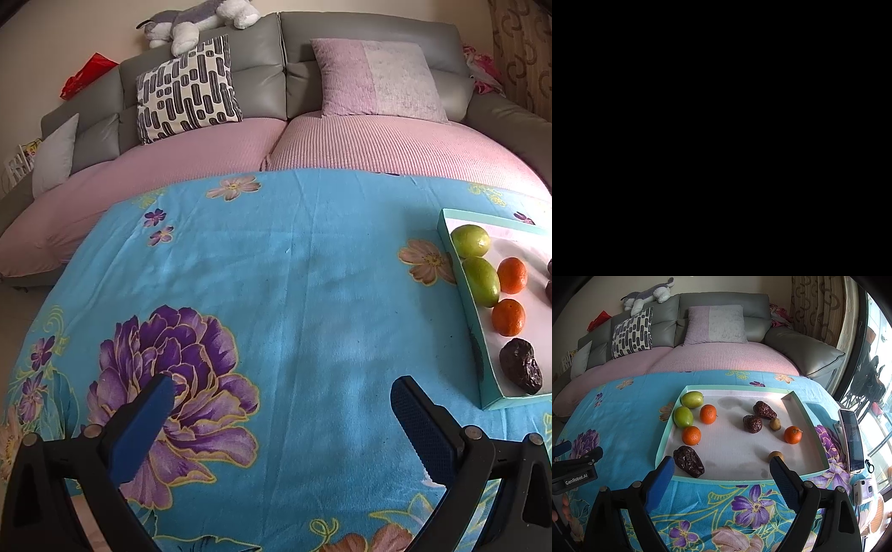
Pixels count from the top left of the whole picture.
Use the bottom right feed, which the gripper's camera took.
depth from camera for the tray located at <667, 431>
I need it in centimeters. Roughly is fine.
Roughly 23 cm from the viewpoint.
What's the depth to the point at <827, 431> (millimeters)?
About 244 mm from the camera.
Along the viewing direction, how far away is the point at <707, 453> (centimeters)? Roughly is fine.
It's 22 cm away.
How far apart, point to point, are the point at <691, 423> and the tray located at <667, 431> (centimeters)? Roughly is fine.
Close to 5 cm.
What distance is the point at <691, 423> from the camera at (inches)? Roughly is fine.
Estimated at 10 in.
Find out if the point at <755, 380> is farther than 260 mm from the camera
yes
